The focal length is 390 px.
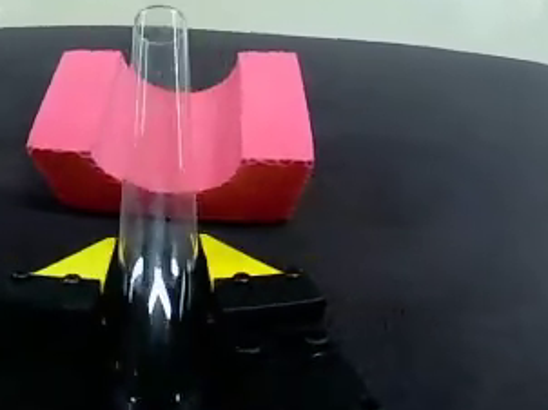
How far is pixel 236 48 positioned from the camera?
0.582ft

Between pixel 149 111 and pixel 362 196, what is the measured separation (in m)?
0.084

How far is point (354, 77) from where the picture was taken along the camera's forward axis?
0.594ft

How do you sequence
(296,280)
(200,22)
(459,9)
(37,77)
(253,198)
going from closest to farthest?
(296,280), (253,198), (37,77), (200,22), (459,9)

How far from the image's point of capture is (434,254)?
0.449 ft

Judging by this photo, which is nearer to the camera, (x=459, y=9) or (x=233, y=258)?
(x=233, y=258)

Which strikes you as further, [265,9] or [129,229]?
[265,9]

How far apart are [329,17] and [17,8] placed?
154.7 centimetres

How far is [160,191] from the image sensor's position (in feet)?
0.344

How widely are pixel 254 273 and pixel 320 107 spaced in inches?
3.69

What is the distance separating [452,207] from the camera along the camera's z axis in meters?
0.150

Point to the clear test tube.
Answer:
[156, 171]

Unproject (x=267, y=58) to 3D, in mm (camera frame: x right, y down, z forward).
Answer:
(-1, -47, 118)

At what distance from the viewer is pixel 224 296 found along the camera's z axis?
8.6cm

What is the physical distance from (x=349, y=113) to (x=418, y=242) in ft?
0.214

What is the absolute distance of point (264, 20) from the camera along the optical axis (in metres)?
1.565

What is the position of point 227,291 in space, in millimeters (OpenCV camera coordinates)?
(-10, 20, 87)

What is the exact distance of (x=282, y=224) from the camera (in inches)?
5.25
